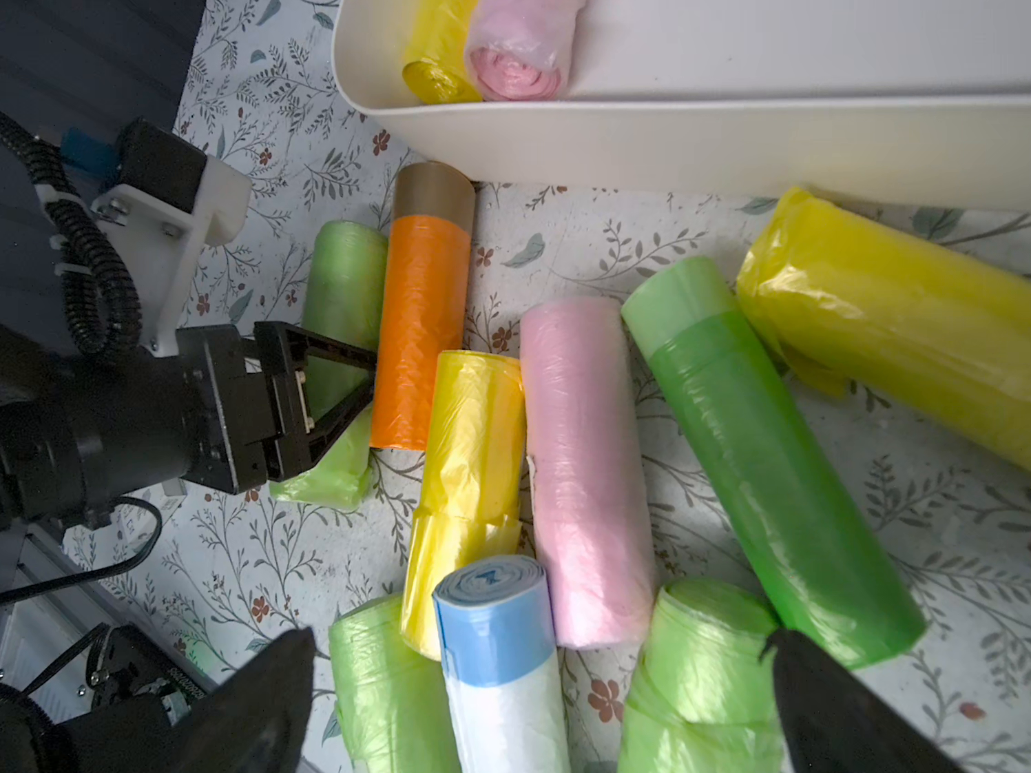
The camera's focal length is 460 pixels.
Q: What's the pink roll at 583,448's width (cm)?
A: 4.6 centimeters
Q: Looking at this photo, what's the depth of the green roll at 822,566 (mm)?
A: 155 millimeters
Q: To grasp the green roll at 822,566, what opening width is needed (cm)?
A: 3.9 centimeters
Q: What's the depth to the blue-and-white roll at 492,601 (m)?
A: 0.174 meters
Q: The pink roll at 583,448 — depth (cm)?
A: 18.8 centimeters
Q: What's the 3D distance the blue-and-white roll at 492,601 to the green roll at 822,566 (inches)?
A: 4.6 inches
